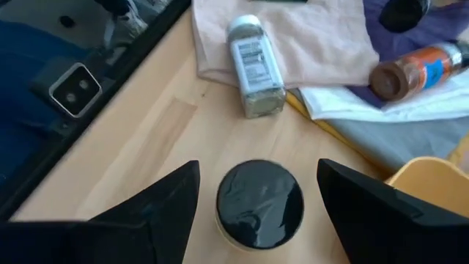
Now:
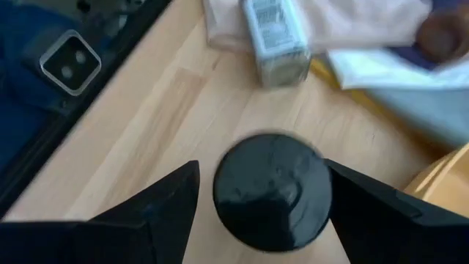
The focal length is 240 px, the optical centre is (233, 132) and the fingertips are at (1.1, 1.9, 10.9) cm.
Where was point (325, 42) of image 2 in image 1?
[297, 80]
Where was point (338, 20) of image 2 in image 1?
[309, 62]
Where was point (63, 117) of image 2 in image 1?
[62, 138]
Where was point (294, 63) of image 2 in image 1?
[273, 98]
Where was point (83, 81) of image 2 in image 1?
[84, 106]
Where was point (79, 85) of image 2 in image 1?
[80, 109]
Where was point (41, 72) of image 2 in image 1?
[50, 98]
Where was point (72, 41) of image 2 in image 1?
[79, 72]
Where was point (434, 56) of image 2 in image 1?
[383, 97]
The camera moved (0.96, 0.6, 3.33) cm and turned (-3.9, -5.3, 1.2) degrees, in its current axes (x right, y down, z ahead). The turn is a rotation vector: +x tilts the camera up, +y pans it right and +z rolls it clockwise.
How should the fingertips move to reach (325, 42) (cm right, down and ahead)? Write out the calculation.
Match in image 1: (297, 80)
Lens distortion: small
With the camera's turn undone = (297, 80) rotated by (3.9, 5.3, -1.2) degrees = (322, 59)
Shift in y = 59 − 42 = 17 px
Pixels from centre = 59 − 132 = -73 px
Depth = (focal length × move down − pixels from centre × move ahead) ÷ shift = (240 × 0.6 − (-73) × 3.33) ÷ 17 = (144 − (-243.09)) ÷ 17 = 387.09 ÷ 17 = 22.8 cm
Right of the camera ≈ 8.7 cm
Down from the camera ≈ -8.7 cm
From the fingertips = (right, down, depth) − fingertips = (8.7, -8.7, 22.8) − (1.1, 1.9, 10.9) = (7.6, -10.6, 11.9) cm
Between the fingers? no
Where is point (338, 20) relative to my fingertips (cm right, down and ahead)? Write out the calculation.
Match in image 1: (309, 62)
Lens distortion: small
With the camera's turn undone = (309, 62) rotated by (3.9, 5.3, -1.2) degrees = (335, 39)
Shift in y = 39 − 20 = 19 px
Pixels from centre = 39 − 132 = -93 px
Depth = (focal length × move down − pixels from centre × move ahead) ÷ shift = (240 × 0.6 − (-93) × 3.33) ÷ 19 = (144 − (-309.69)) ÷ 19 = 453.69 ÷ 19 = 23.9 cm
Right of the camera ≈ 10.6 cm
Down from the camera ≈ -11.3 cm
From the fingertips = (right, down, depth) − fingertips = (10.6, -11.3, 23.9) − (1.1, 1.9, 10.9) = (9.5, -13.2, 13.0) cm
Between the fingers? no
